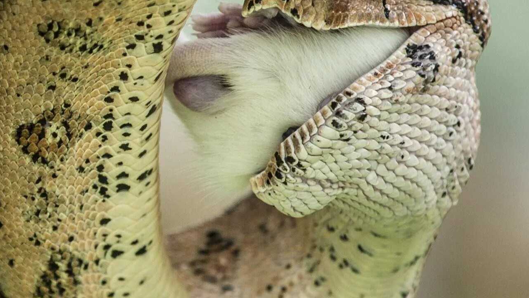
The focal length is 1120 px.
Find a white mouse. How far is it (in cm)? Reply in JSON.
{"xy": [259, 89], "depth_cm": 23.5}
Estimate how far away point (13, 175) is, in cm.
22.8
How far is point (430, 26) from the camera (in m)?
0.226
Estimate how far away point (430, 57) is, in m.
0.222
